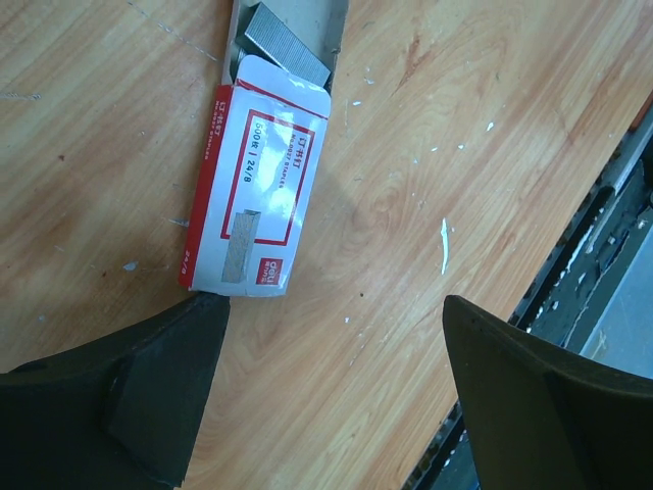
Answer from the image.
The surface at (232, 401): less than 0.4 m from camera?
yes
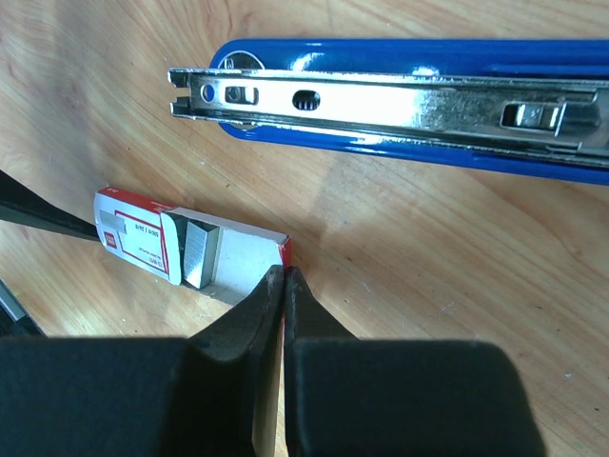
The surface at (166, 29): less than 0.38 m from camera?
yes
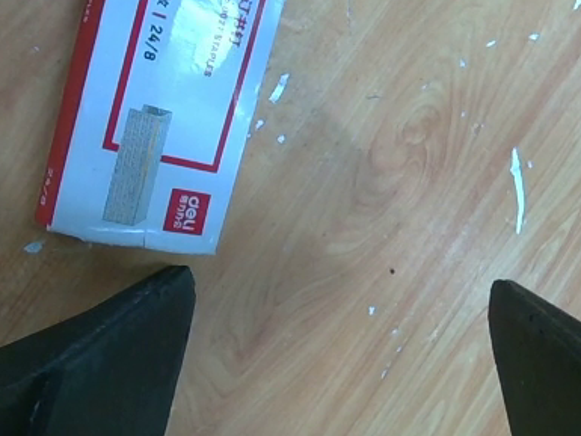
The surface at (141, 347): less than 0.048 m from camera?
no
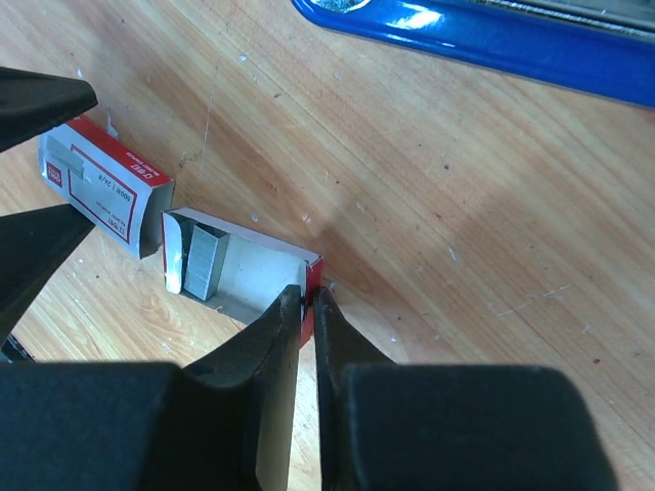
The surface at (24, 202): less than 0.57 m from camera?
yes
